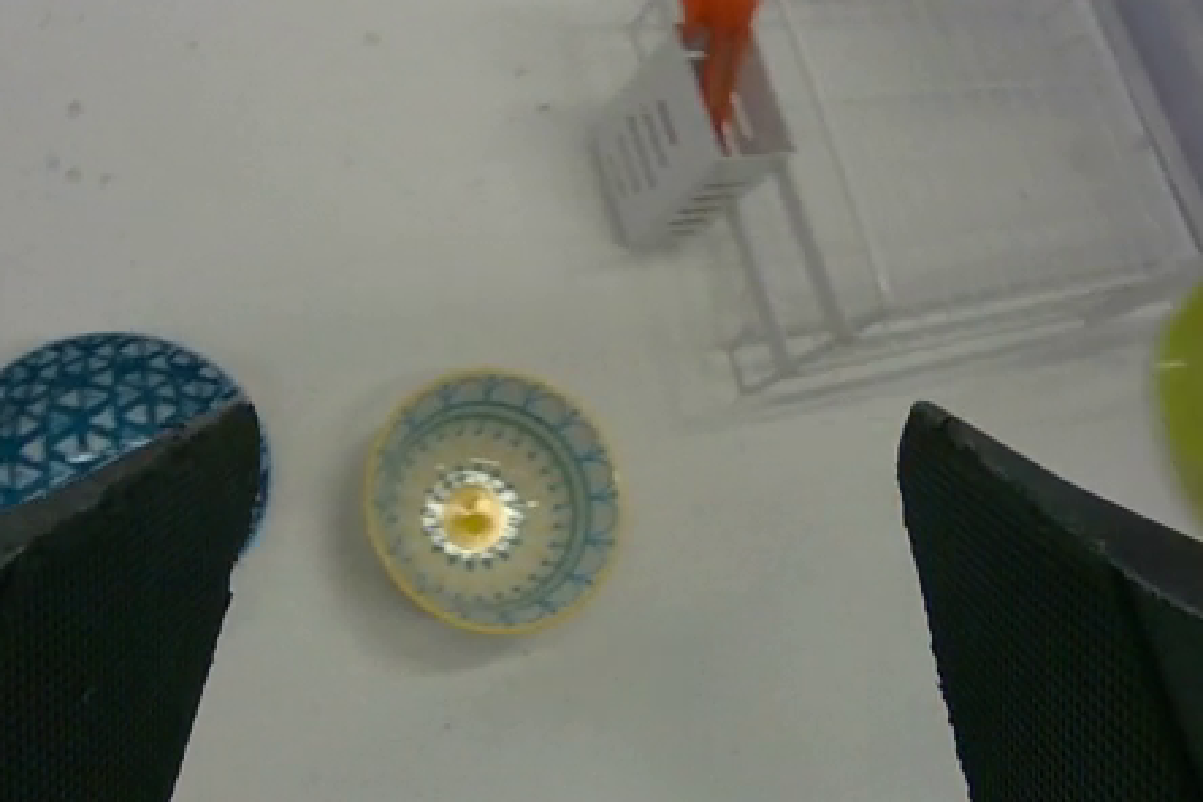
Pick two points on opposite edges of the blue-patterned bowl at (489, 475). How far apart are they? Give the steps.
Physical span ~ 11.9 cm
Edges: (493, 372), (493, 632)
Span in the image = 632 - 372 = 260 px
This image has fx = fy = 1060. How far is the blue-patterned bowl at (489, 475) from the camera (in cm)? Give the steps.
Depth = focal length * physical span / span in the image = 1060 * 11.9 / 260 = 48.5 cm
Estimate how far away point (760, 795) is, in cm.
53.4
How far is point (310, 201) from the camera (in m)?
0.556
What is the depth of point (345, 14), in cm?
60.7
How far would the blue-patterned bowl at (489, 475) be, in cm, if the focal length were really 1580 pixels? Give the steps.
Depth = focal length * physical span / span in the image = 1580 * 11.9 / 260 = 72.3 cm
